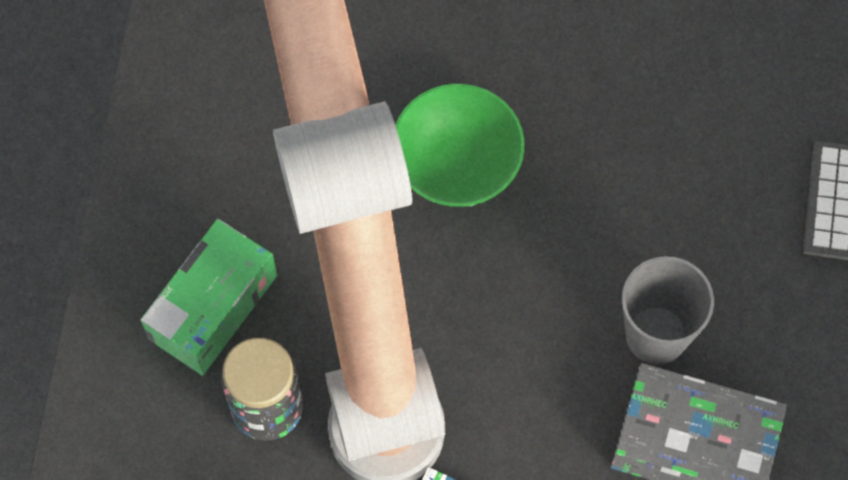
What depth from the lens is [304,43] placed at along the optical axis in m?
1.814

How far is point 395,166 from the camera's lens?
1.741 meters

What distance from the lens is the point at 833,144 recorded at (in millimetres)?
2260

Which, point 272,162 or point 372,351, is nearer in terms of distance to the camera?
point 372,351

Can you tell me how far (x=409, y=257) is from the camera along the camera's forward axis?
2.232m

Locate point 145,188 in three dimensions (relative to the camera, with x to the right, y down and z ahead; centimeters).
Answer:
(-29.4, -5.4, 225.9)

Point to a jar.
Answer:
(262, 389)

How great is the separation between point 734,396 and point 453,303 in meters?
0.306

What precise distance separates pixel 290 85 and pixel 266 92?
493mm

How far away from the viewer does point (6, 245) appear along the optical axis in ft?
10.625

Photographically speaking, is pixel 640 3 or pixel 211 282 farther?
pixel 640 3

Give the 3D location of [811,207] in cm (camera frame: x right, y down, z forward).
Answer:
(40.5, -3.4, 223.5)

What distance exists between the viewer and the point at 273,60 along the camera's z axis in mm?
2311

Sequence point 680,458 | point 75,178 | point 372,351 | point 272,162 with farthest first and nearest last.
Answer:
1. point 75,178
2. point 272,162
3. point 680,458
4. point 372,351

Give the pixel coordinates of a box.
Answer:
(209,296)

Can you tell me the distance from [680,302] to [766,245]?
12.7 cm

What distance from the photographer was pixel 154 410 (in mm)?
2175

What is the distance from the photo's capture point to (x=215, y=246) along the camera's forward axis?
2163mm

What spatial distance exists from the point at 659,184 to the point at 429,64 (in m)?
0.280
